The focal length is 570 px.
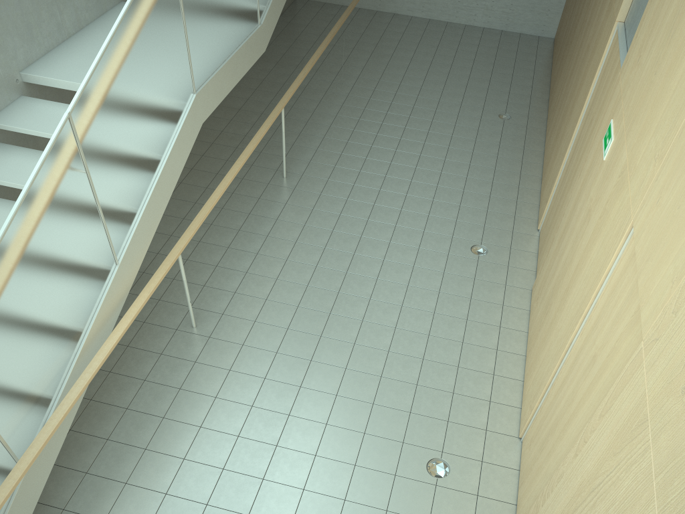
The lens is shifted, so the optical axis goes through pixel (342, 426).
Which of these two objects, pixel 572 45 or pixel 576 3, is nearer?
pixel 572 45

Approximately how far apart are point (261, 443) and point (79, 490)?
1.39 metres

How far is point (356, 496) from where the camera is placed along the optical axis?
169 inches

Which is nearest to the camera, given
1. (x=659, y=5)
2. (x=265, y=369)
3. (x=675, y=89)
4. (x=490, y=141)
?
(x=675, y=89)

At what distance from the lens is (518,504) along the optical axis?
4.26 meters

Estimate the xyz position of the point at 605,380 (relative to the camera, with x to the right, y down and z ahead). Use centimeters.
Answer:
(137, -24, 297)

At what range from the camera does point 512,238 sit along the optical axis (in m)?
6.35

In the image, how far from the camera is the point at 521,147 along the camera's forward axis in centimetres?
758

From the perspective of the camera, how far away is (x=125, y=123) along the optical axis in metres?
3.72

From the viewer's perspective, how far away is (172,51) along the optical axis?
406 centimetres

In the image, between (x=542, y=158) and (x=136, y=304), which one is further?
(x=542, y=158)

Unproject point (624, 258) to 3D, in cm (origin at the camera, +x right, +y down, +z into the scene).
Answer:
(156, -93, 314)

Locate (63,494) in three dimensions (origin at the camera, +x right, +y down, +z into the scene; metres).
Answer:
(-2.05, 0.49, 4.18)

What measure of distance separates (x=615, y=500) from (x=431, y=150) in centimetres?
638

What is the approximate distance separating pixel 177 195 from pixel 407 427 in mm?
4023

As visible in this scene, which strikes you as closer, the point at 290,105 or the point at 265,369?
the point at 265,369

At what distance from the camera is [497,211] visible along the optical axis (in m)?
6.65

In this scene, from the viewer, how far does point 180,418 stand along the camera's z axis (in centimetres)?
464

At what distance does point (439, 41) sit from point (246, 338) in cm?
760

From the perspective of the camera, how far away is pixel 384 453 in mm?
4542

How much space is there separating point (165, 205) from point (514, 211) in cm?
416

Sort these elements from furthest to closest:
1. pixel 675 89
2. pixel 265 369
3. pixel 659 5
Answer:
pixel 265 369, pixel 659 5, pixel 675 89

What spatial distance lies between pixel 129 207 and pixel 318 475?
2.35m
